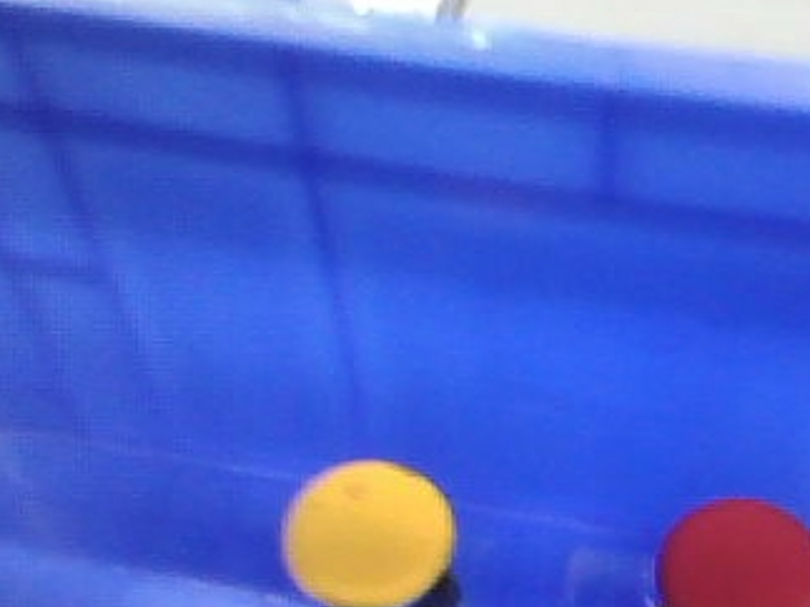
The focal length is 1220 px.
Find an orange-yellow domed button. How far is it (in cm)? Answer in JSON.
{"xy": [367, 530], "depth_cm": 27.0}
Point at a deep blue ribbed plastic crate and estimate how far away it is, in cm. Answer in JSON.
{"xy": [121, 254], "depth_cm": 30.6}
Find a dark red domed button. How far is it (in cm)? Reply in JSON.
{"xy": [741, 568], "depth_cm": 26.6}
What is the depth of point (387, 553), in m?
0.27
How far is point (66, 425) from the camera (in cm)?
36.8
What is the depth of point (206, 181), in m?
0.28
